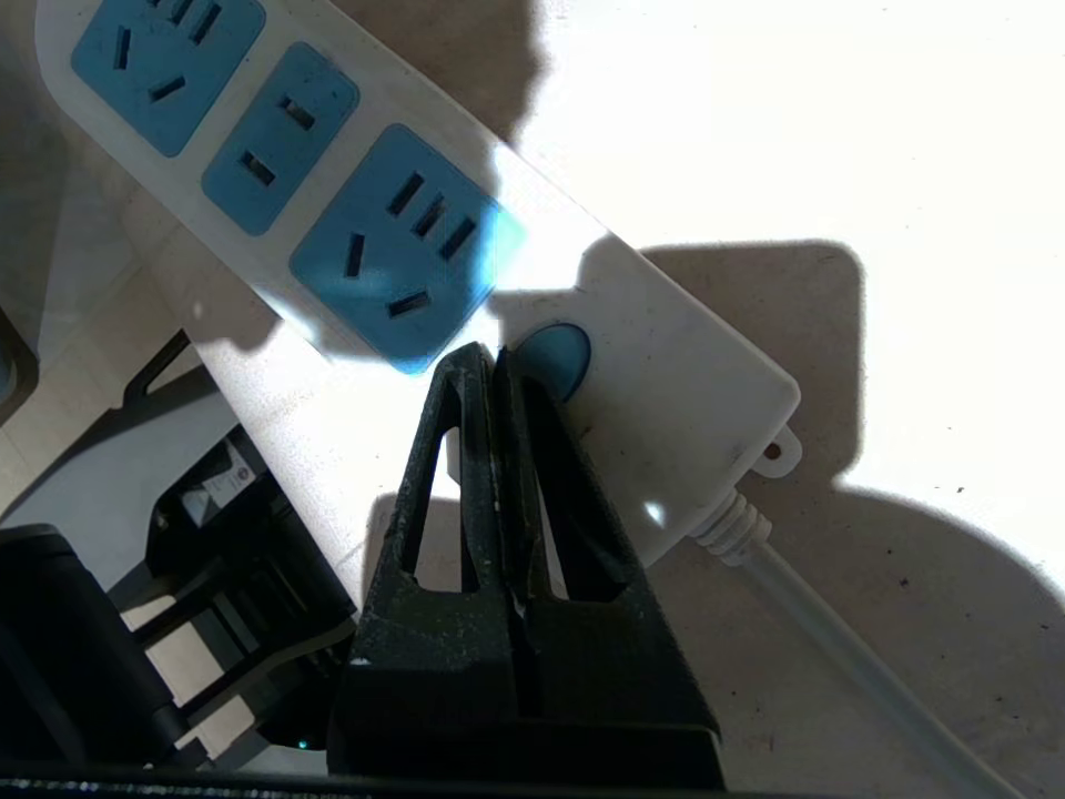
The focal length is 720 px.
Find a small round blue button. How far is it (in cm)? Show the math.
Location: (555, 355)
Endpoints: (535, 333), (583, 379)
Size in the image = √((583 - 535)² + (379 - 333)²) = 66 px
Actual size ≈ 1.2 cm
Depth = focal length × actual size / size in the image = 720 × 1.2 / 66 = 13.1 cm
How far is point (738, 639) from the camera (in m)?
0.141
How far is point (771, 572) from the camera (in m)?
0.137
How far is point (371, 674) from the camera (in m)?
0.074
